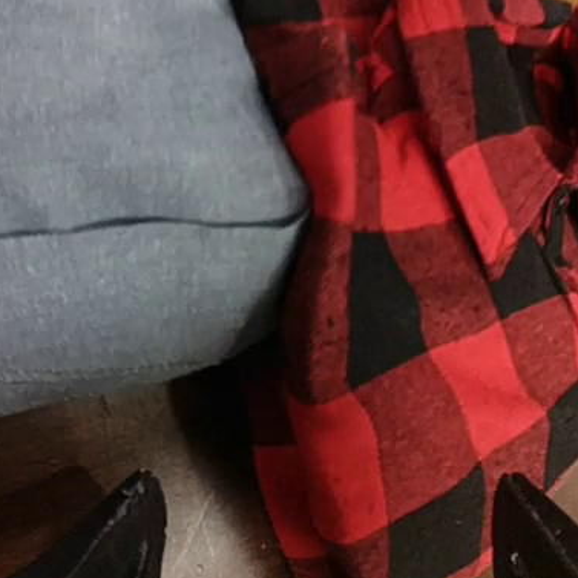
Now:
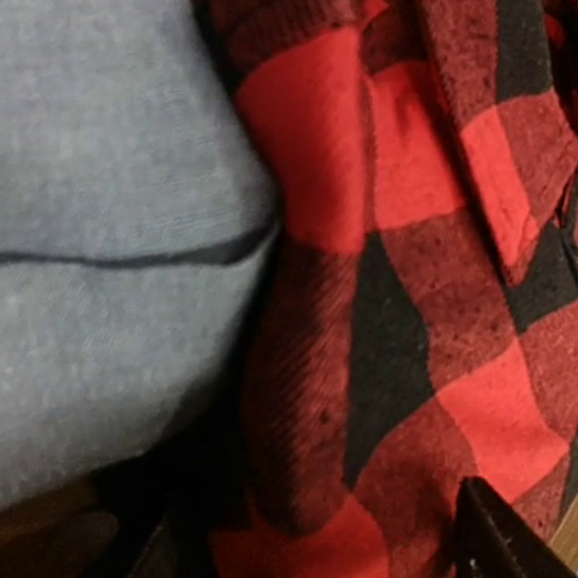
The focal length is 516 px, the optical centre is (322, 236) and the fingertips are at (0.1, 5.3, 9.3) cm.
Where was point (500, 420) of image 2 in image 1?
[483, 381]
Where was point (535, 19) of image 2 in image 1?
[505, 77]
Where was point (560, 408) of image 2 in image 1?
[540, 383]
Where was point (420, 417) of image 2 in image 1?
[413, 363]
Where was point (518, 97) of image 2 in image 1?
[497, 136]
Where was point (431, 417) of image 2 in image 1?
[421, 365]
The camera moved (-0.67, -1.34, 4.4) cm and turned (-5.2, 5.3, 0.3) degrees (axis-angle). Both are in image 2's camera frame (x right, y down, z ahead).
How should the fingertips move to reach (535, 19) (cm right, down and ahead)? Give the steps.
Match in image 1: (505, 77)
Lens distortion: too large to triangulate
Depth by eye ≈ 11.0 cm
Right of the camera ≈ 5.2 cm
Down from the camera ≈ -5.2 cm
Offset = (right, down, depth) − fingertips = (5.2, -5.2, 11.0) − (0.1, 5.3, 9.3) = (5.1, -10.5, 1.7) cm
Is that point where the fingertips would close? no
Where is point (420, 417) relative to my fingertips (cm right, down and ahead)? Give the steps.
Match in image 1: (413, 363)
Lens distortion: large, but it mostly cancels out here
Corrected for the turn = (413, 363) rotated by (5.2, -5.3, -0.3) degrees = (364, 313)
Disparity in y = 313 − 417 = -104 px
Pixels from centre = 313 − 236 = 77 px
Depth = (focal length × move down − pixels from centre × move ahead) ÷ disparity = (516 × (-1.34) − 77 × 4.4) ÷ (-104) = (-691.44 − 338.8) ÷ (-104) = -1030.24 ÷ (-104) = 9.9 cm
Right of the camera ≈ 2.0 cm
Down from the camera ≈ 3.7 cm
Offset = (right, down, depth) − fingertips = (2.0, 3.7, 9.9) − (0.1, 5.3, 9.3) = (1.9, -1.6, 0.6) cm
Is that point where the fingertips would close? maybe
